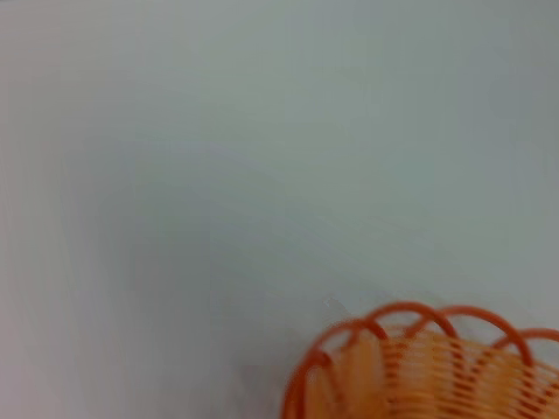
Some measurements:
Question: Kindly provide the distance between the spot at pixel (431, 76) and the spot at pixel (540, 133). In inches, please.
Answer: 2.9

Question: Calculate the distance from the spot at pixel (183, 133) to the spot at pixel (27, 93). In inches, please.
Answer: 2.8

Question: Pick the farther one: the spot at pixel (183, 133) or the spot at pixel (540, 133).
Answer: spot at pixel (540, 133)

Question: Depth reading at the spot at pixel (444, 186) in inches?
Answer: 14.7

